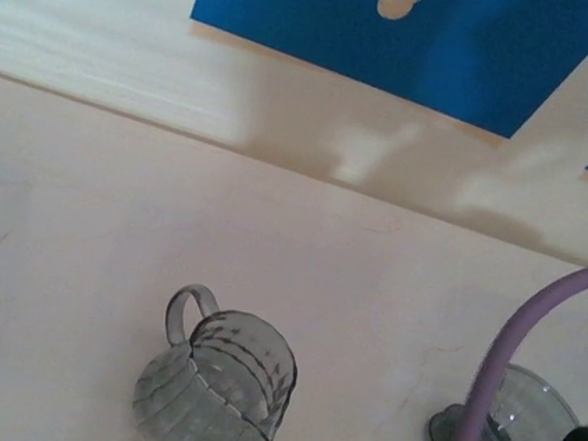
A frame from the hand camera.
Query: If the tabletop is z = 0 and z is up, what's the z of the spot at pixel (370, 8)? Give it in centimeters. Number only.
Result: 19.8
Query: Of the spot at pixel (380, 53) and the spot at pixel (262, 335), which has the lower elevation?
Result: spot at pixel (262, 335)
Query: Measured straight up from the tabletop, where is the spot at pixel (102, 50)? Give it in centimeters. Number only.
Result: 6.2
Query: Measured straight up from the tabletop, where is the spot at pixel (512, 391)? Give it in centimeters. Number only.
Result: 6.3
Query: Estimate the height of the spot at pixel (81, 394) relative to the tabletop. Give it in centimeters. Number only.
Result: 0.0
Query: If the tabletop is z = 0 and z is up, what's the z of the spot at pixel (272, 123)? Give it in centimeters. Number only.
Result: 4.4
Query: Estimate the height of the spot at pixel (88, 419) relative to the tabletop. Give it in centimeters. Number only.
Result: 0.0
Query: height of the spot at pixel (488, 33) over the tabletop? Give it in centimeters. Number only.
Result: 22.0
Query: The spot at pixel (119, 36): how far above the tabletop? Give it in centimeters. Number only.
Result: 8.3
